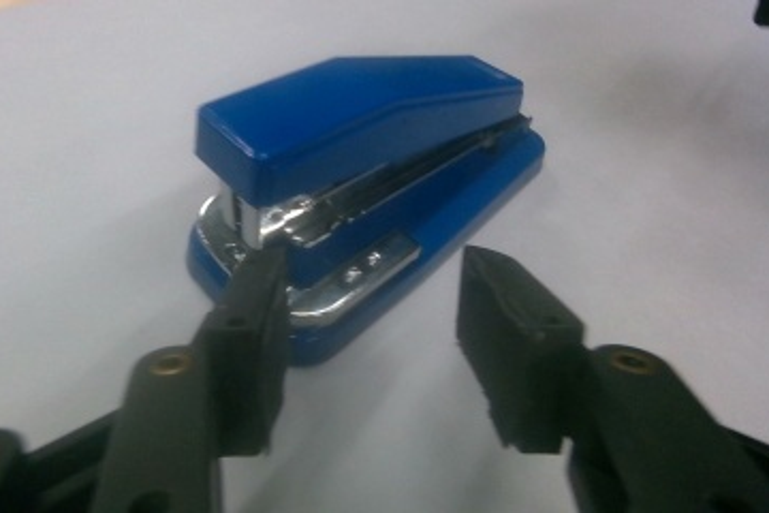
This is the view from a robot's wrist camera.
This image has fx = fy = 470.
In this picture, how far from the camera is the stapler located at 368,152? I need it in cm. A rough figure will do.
11 cm
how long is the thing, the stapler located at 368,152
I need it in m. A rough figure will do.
0.11 m
